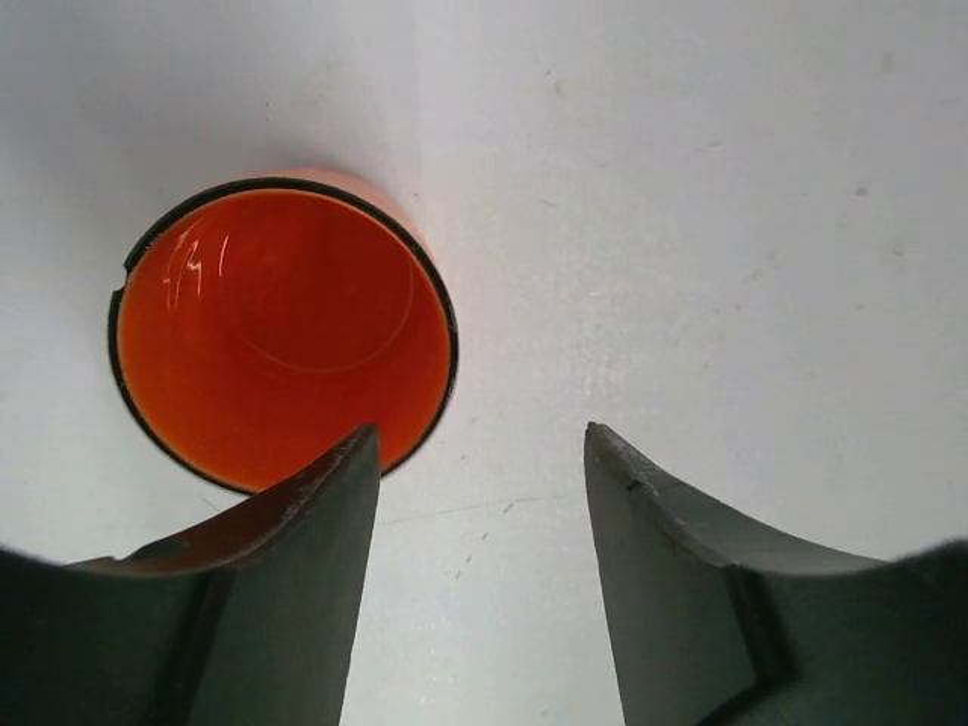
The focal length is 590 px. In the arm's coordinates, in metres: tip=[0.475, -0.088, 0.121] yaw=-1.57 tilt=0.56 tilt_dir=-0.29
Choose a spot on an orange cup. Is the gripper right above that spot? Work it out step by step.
Orange cup: pixel (283, 310)
Where the gripper would land: (441, 325)
Error right in the picture ≈ -0.061 m
Error up in the picture ≈ 0.012 m
Picture right, in the arm's axes = (cos(yaw), sin(yaw)) = (cos(-1.57), sin(-1.57)) = (0.001, -1.000)
Picture up, in the arm's axes = (-sin(yaw), cos(yaw)) = (1.000, 0.001)
Move = error right · picture right + error up · picture up = -0.061 · (0.001, -1.000) + 0.012 · (1.000, 0.001) = (0.012, 0.061) m
Goal = tip + move = (0.475, -0.088) + (0.012, 0.061) = (0.487, -0.027) m
Distance to move = √(0.012² + 0.061²) = 0.062 m
Lined up (within 0.02 m)? 0.062 ≥ 0.02, so no
